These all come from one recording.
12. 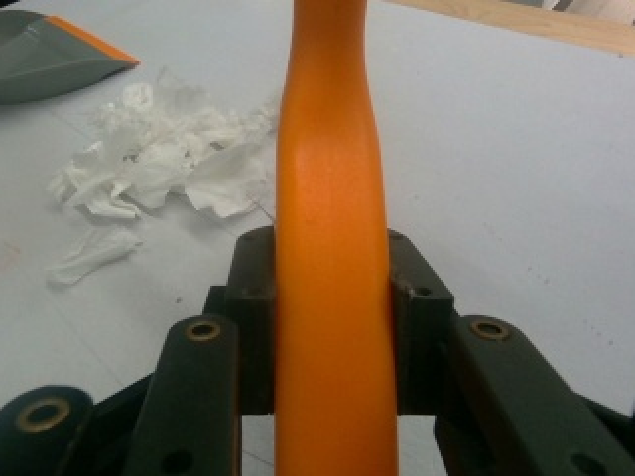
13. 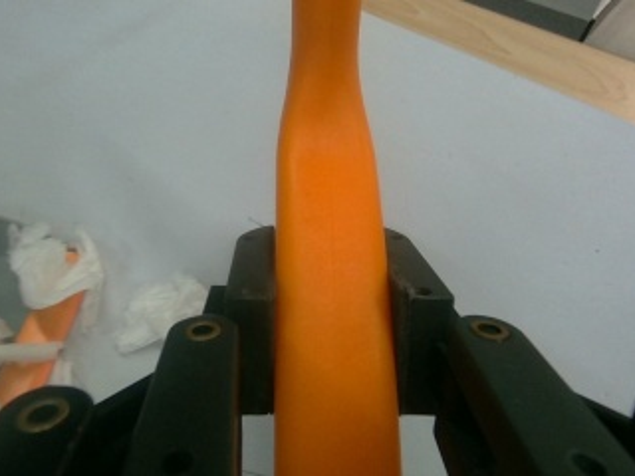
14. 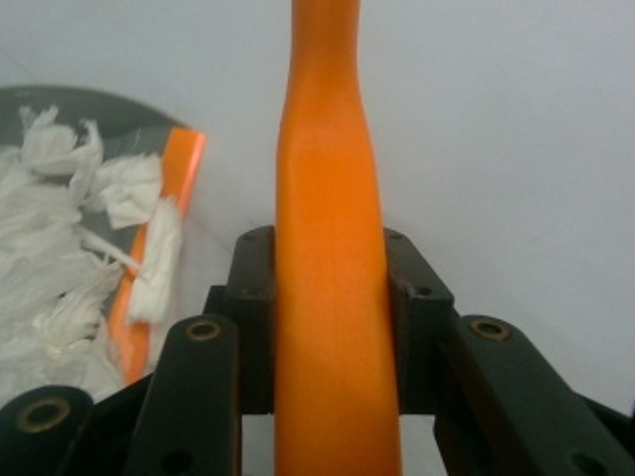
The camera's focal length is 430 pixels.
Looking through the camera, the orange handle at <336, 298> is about 8.3 cm away.
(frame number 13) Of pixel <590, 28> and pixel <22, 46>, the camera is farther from pixel <590, 28>.
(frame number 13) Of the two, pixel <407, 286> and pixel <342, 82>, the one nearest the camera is pixel <407, 286>.
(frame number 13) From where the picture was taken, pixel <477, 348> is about 6.9 cm away.
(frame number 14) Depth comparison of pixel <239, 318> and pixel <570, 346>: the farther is pixel <570, 346>.
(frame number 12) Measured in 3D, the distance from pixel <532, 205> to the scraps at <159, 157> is 21.2 cm.
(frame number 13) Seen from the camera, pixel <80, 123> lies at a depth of 25.2 cm.
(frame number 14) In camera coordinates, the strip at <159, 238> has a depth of 17.7 cm.
